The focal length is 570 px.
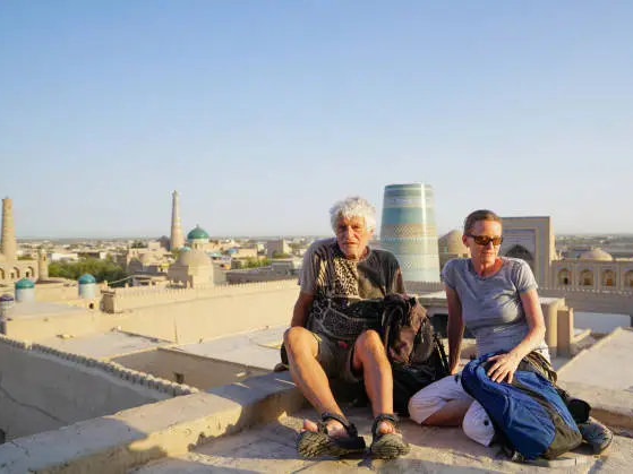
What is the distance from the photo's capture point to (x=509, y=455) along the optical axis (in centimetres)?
192

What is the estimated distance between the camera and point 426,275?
1838 cm

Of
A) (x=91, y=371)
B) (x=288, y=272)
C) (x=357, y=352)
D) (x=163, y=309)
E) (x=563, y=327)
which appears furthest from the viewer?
(x=288, y=272)

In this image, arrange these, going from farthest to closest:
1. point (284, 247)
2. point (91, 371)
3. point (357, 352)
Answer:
point (284, 247), point (91, 371), point (357, 352)

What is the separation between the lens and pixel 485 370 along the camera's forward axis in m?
2.11

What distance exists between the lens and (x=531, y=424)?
6.15 ft

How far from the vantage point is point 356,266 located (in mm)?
2572

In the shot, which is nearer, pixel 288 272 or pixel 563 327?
pixel 563 327

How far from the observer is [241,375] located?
8.33 metres

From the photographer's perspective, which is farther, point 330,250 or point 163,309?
point 163,309

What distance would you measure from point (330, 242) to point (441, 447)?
1.02 metres

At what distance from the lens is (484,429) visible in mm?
2008

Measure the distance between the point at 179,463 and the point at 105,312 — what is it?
36.6 feet

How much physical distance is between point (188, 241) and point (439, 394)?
151 ft

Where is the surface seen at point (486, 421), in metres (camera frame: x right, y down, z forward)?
(0.61, 0.66, 2.01)

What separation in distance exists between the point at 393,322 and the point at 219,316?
13.2 m

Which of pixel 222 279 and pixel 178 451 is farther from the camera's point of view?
pixel 222 279

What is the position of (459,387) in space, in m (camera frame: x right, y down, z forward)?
(0.56, 0.59, 2.23)

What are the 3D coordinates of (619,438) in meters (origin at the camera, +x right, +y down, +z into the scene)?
(1.12, 0.75, 2.08)

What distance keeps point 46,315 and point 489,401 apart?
10.4m

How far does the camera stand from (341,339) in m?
2.55

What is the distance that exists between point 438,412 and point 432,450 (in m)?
0.22

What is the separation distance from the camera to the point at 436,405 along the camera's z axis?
222cm
